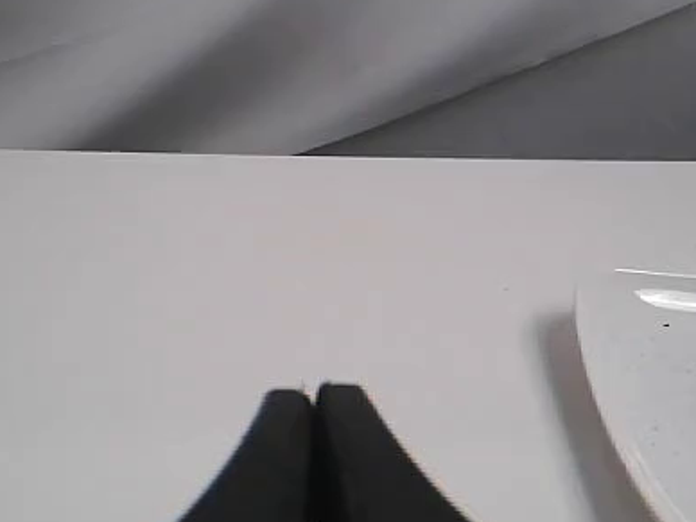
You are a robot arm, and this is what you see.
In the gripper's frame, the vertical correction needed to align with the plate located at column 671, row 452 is 133 mm down.
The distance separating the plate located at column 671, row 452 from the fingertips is 290 mm.
